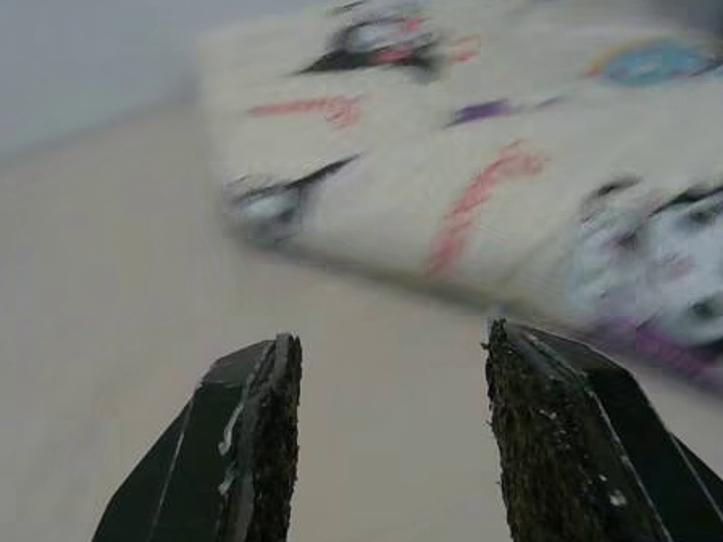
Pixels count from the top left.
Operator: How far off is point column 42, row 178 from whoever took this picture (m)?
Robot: Roughly 0.893 meters
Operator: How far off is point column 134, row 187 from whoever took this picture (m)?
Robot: Roughly 0.831 meters
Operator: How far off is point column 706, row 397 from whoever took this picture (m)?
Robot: Roughly 0.478 meters
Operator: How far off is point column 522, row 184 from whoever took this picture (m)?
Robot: Roughly 0.541 meters
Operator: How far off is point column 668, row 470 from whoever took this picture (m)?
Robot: Roughly 0.066 meters
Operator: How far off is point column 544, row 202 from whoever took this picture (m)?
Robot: Roughly 0.521 meters
